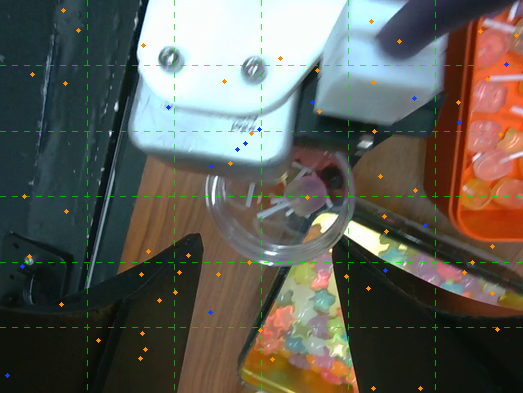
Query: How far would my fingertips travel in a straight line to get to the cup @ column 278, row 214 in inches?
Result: 1.5 inches
